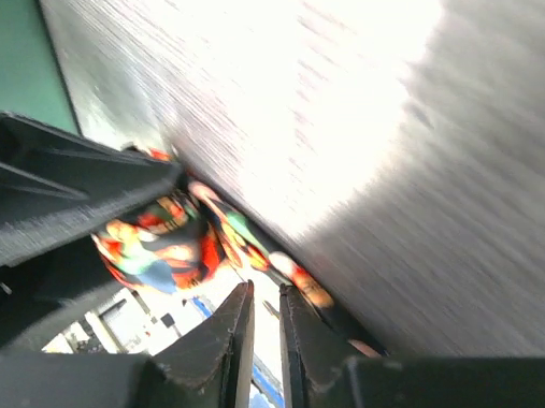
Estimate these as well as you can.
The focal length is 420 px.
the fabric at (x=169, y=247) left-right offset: 3.7cm left.
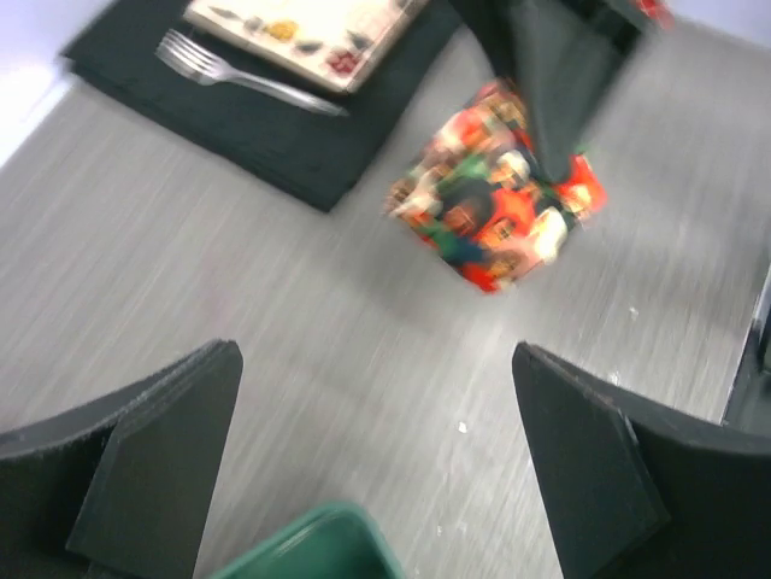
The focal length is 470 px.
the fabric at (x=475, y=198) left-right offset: 4.2cm right.
